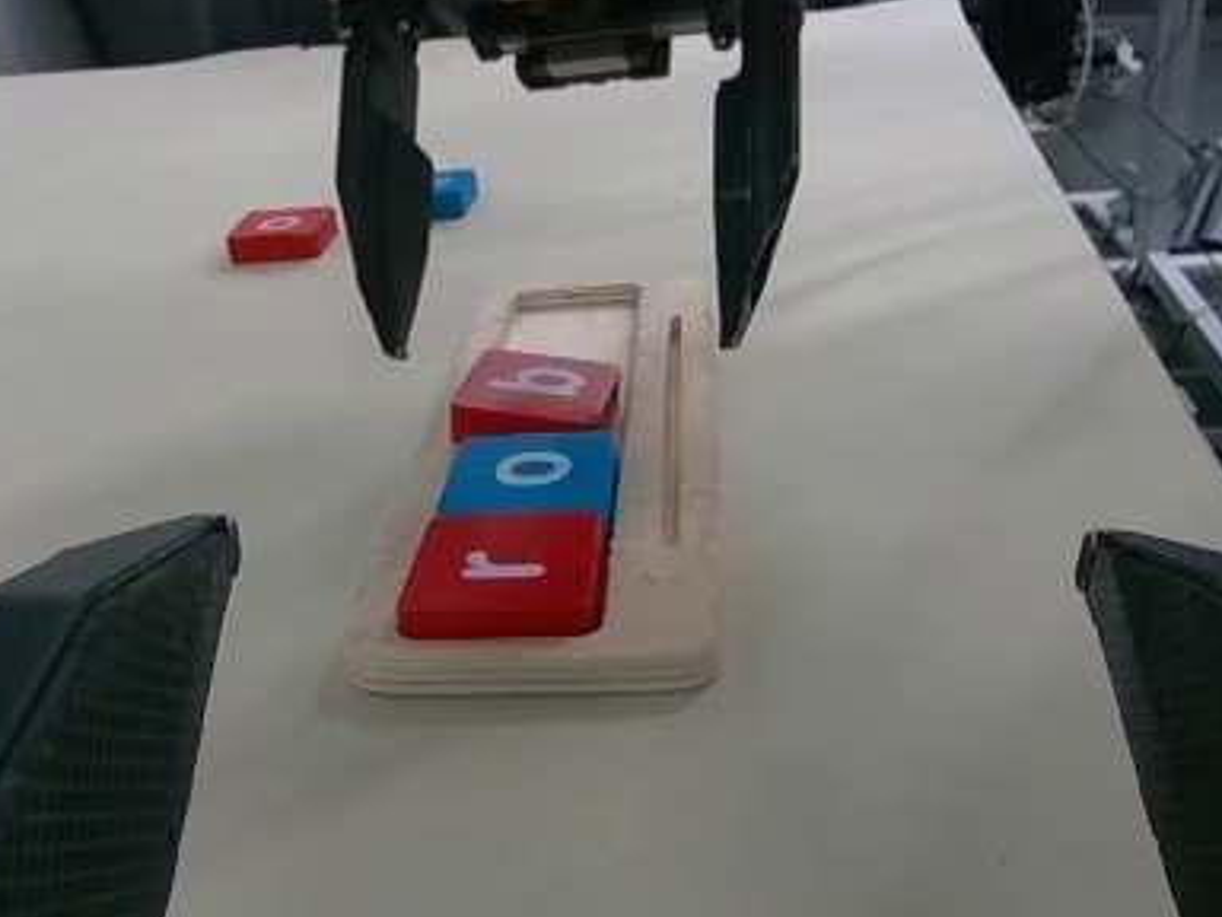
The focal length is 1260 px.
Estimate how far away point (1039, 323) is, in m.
0.32
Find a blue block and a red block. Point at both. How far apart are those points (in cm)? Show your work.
Blue block: pixel (504, 476), depth ≈ 24.8 cm
Red block: pixel (491, 577), depth ≈ 21.9 cm
Gap in the image plane ≈ 1.8 cm
Depth gap = 24.8 - 21.9 = 2.9 cm
Distance = sqrt(gap in the image plane^2 + depth gap^2) = sqrt(1.8^2 + 2.9^2) = 3.4 cm
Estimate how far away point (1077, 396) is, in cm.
28.2
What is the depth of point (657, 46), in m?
0.26
